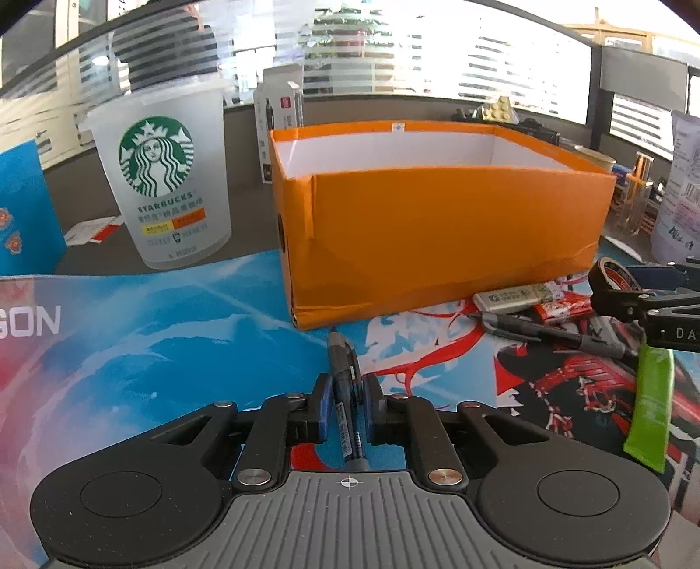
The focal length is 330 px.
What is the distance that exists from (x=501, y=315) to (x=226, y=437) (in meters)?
0.188

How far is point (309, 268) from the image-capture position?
0.186m

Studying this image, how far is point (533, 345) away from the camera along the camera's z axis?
0.197 meters

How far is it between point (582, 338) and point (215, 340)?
25.5 centimetres

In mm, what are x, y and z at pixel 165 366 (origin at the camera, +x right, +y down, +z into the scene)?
(-124, 43, 190)

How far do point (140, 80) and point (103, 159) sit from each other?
0.903 ft

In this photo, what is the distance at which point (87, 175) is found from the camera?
393mm

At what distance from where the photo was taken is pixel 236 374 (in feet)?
0.616

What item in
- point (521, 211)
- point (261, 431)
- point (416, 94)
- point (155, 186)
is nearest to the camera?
point (261, 431)

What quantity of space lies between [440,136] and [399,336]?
266 millimetres

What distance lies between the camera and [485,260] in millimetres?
214

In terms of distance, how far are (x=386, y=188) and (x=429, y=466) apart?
0.142 metres

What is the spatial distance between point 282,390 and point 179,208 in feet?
0.637

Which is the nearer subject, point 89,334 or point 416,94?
point 89,334

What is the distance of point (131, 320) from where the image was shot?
0.734ft

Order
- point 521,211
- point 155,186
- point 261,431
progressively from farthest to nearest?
point 155,186 > point 521,211 > point 261,431

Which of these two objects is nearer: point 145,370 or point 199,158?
point 145,370

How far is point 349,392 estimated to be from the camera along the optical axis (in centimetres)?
13.5

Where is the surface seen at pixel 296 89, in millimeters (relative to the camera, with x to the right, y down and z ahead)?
(-73, -284, 365)

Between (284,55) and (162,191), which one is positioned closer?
(162,191)

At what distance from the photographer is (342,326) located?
217 mm

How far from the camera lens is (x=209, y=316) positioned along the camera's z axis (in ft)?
0.751

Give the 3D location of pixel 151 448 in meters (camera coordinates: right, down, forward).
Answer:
(-0.048, 0.035, 0.062)
